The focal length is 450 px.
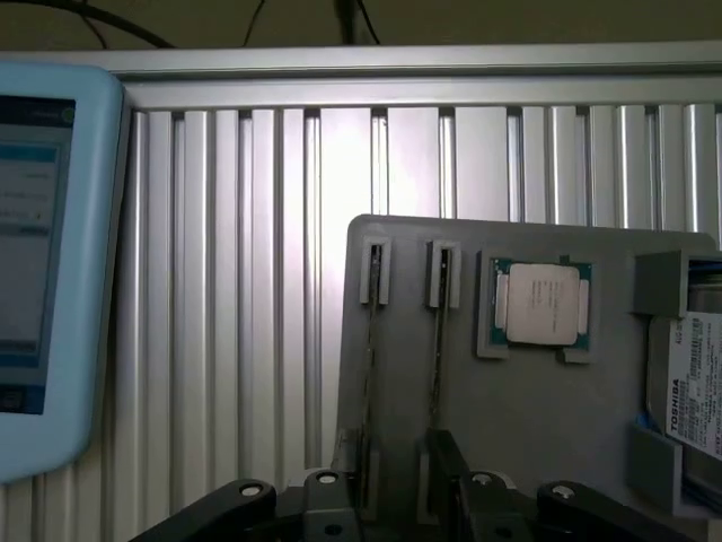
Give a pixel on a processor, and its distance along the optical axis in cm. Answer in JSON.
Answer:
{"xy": [539, 302], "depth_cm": 23.4}

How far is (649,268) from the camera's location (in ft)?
0.764

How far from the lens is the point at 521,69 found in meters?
0.262

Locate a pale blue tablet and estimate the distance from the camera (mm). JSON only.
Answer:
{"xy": [44, 261], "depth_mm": 230}

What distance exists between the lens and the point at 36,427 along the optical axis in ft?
0.729

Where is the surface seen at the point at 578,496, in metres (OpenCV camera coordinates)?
(0.047, 0.048, 0.095)

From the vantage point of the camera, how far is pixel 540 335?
234 millimetres

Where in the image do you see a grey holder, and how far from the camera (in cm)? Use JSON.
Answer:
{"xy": [542, 430], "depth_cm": 24.5}

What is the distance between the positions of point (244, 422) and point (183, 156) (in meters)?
0.163

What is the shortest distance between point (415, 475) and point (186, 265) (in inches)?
7.02

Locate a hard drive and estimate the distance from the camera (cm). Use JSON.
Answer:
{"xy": [688, 384], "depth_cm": 20.6}

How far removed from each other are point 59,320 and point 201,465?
0.368 ft

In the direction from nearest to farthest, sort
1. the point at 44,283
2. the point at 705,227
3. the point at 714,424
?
the point at 714,424 → the point at 44,283 → the point at 705,227

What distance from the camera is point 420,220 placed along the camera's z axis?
0.251 metres

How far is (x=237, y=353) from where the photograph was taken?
26.0 cm

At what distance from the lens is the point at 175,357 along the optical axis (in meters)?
0.262

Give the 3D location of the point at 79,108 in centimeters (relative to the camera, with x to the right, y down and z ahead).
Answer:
(-14.8, -8.8, 23.2)

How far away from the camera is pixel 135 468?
0.847 ft

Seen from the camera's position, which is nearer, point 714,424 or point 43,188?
point 714,424

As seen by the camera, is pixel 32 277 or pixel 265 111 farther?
pixel 265 111

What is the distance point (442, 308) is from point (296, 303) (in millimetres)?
85
